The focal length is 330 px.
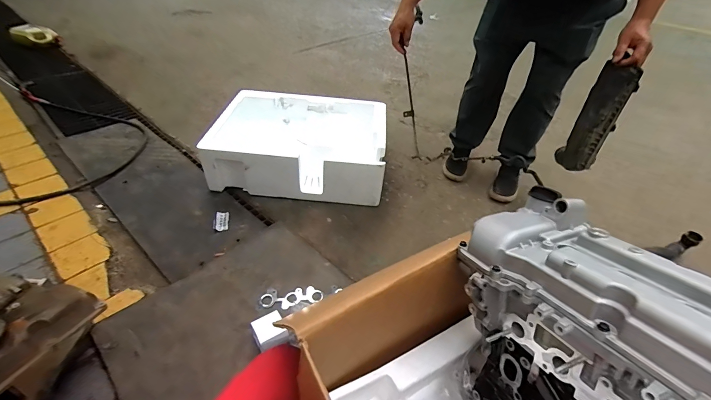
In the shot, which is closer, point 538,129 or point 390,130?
point 538,129

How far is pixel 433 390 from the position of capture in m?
0.736

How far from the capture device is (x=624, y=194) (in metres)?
1.557

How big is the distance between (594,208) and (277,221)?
4.425 feet

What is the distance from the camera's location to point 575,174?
1.448 meters

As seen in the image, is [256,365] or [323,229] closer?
[256,365]

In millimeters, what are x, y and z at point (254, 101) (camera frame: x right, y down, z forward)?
(-482, -470, 1591)

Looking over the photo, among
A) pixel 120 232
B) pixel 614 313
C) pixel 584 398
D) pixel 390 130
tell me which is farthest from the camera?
pixel 390 130

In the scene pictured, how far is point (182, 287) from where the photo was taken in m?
1.030

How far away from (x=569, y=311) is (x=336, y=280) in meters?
0.743

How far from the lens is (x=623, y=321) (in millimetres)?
391

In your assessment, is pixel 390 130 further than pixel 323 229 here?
Yes

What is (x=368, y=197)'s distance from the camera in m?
1.355

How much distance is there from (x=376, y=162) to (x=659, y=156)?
5.206ft

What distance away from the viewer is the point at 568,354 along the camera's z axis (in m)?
0.467

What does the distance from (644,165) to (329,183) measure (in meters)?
1.623

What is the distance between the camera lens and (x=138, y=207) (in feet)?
4.340

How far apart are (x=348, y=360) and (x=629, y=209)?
1584 mm

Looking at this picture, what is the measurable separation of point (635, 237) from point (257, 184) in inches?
64.18

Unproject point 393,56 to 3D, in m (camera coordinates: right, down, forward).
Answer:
(0.312, -1.167, 2.707)

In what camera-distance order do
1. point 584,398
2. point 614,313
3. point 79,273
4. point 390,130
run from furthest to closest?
1. point 390,130
2. point 79,273
3. point 584,398
4. point 614,313

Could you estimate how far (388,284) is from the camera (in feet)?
1.777

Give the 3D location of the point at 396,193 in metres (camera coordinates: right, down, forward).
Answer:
(0.178, -0.029, 1.451)
